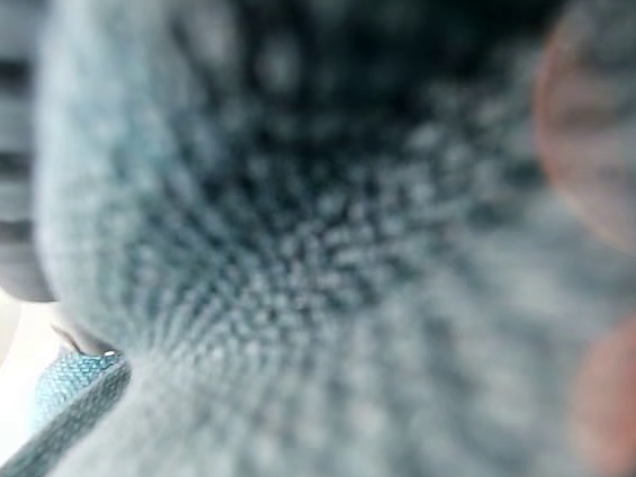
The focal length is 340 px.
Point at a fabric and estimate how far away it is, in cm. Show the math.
Location: (298, 208)
Edges: (37, 213), (573, 213)
Apparent size = 573 - 37 = 536 px
Real size ≈ 9.5 cm
Distance = focal length * real size / apparent size = 340 * 9.5 / 536 = 6.0 cm
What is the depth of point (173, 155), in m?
0.06
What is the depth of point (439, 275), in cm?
5.9
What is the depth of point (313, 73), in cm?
5.0
